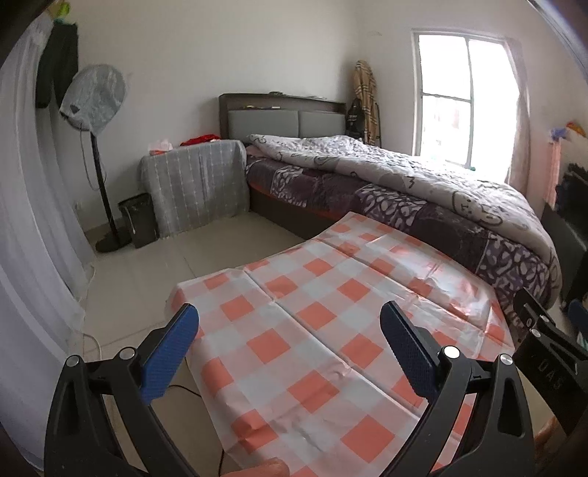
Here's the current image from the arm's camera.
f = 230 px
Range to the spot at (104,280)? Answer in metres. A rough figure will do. 0.91 metres
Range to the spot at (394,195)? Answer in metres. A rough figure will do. 0.81 metres
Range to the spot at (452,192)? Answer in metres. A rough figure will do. 0.64 metres
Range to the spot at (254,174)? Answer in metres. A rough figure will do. 1.41 metres
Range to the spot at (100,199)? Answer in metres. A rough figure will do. 1.30 metres
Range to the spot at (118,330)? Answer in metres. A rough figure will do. 0.65 metres
